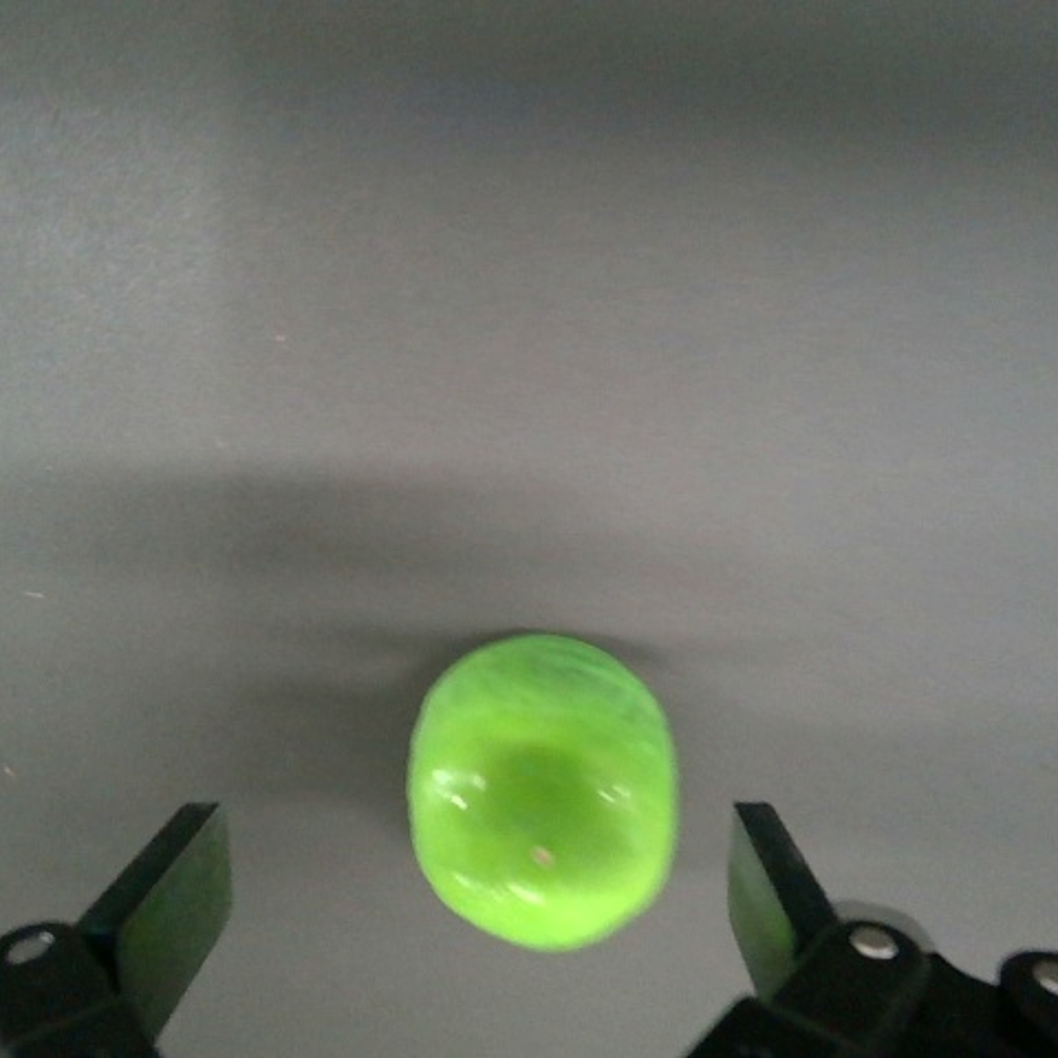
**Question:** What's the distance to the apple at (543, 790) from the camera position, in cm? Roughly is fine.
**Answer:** Around 19 centimetres.

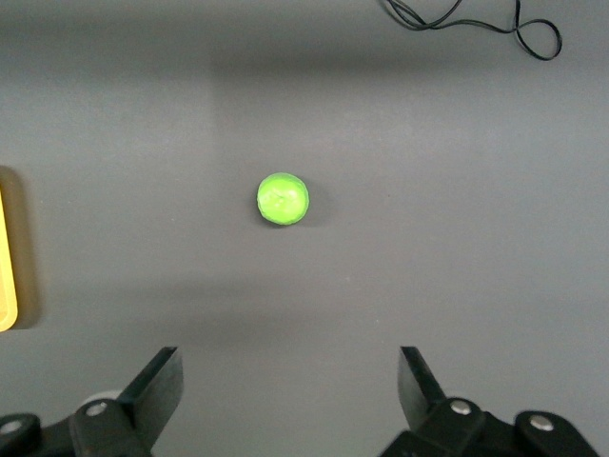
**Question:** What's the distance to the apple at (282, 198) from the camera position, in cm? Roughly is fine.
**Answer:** Around 50 centimetres.

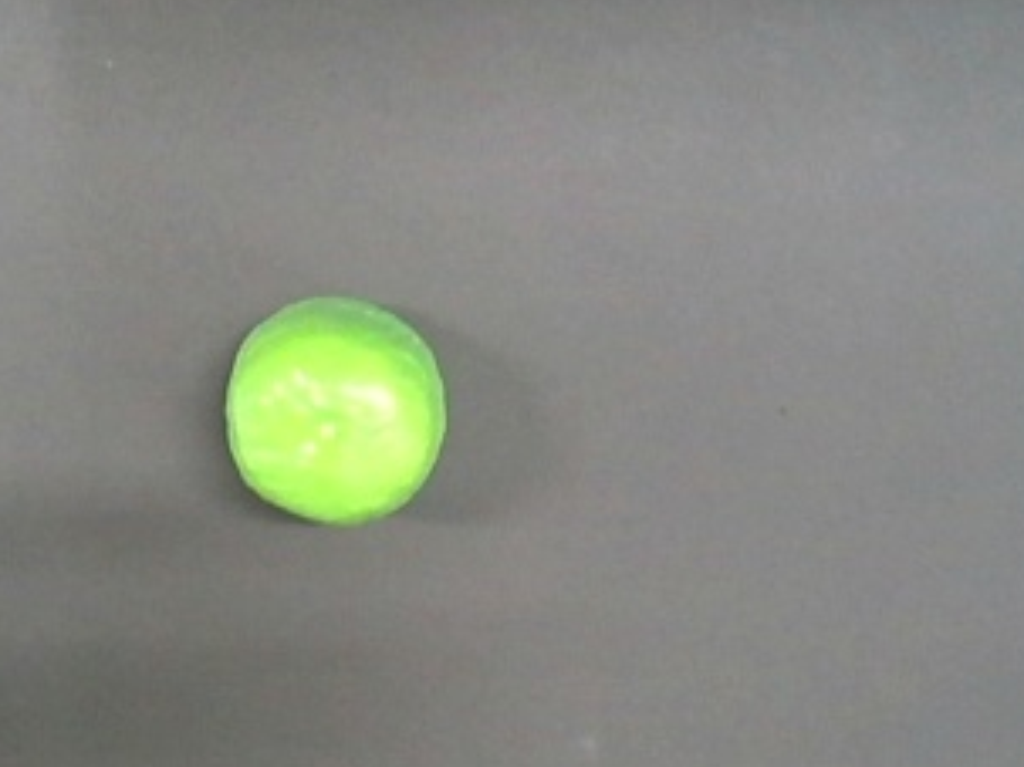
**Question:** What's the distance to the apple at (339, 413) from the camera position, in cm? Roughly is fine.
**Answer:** Around 41 centimetres.

